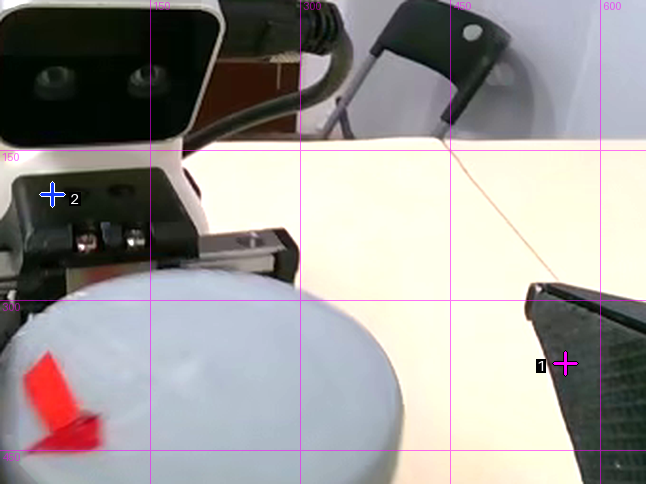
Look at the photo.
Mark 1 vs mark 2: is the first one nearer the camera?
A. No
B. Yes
B.
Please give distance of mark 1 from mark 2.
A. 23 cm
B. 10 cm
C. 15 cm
B.
